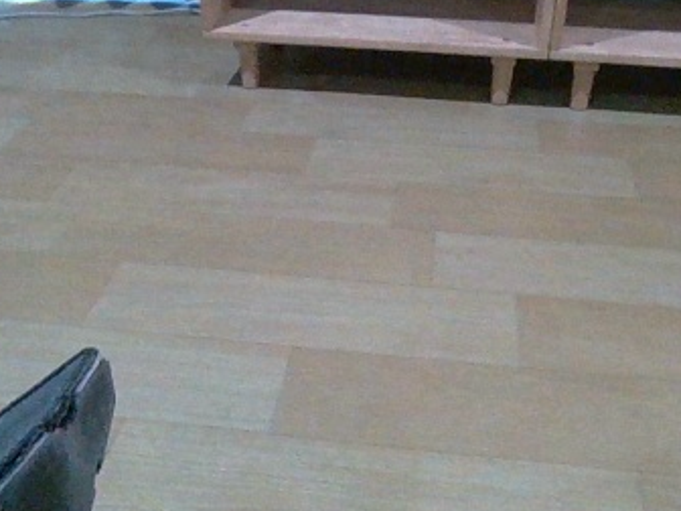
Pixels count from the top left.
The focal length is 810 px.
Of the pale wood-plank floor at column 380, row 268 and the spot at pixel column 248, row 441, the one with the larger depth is the pale wood-plank floor at column 380, row 268.
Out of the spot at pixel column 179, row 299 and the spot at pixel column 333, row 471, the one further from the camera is the spot at pixel column 179, row 299.
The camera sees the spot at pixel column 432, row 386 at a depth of 83 cm.
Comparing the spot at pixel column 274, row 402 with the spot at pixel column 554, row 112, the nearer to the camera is the spot at pixel column 274, row 402.
